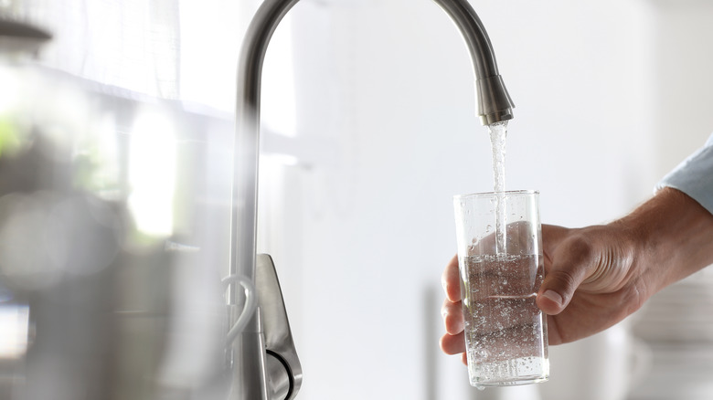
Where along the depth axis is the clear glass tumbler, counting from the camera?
71.4 cm
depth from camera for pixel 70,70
54.8 cm
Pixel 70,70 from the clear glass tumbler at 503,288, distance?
34.5 cm
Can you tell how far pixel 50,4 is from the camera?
55.0 cm
